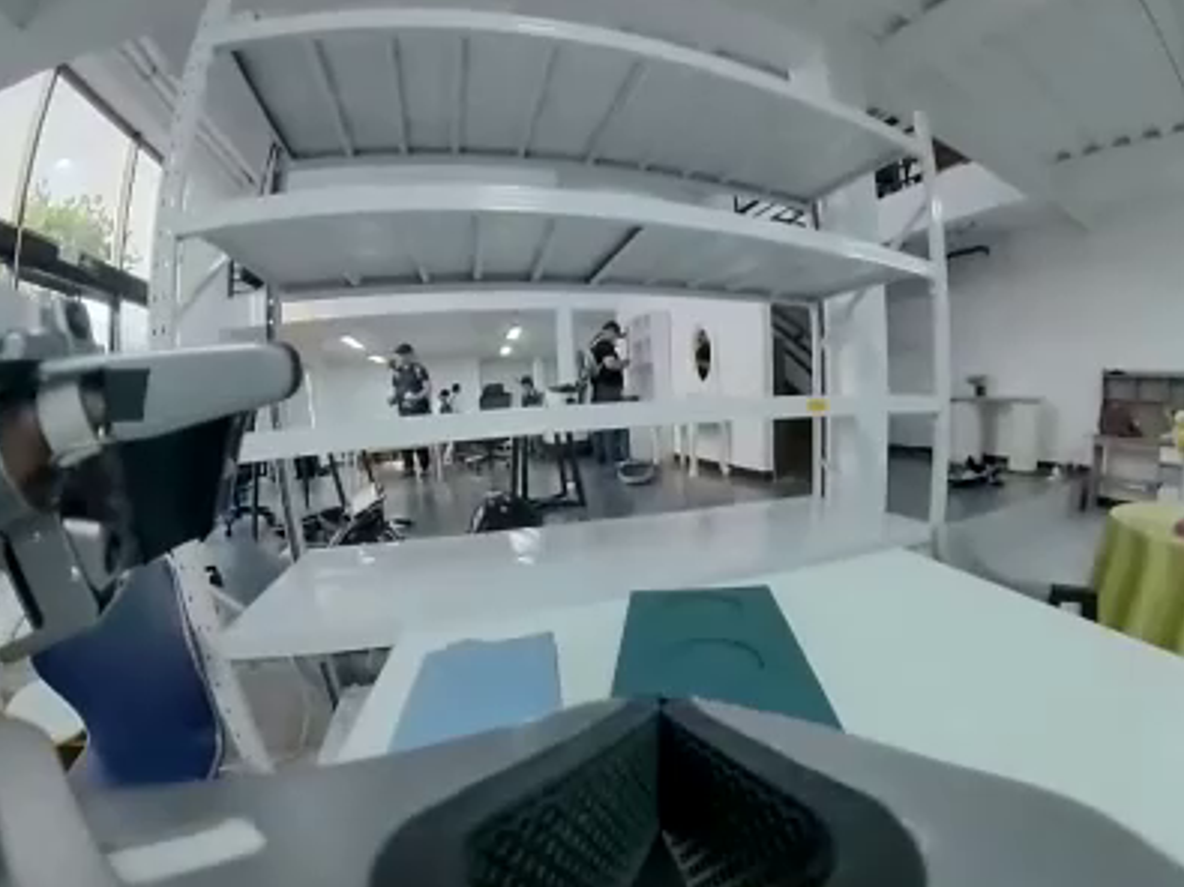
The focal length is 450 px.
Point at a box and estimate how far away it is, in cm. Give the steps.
Pixel: (723, 642)
Edges: (622, 631), (806, 657)
Size in pixels = √((806 - 622)² + (657 - 631)²) = 186 px
Physical size ≈ 15.7 cm
Depth = focal length · physical size / size in pixels = 450 · 15.7 / 186 = 38.0 cm
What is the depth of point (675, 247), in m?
1.054
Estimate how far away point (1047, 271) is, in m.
3.288
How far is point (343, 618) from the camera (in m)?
0.757
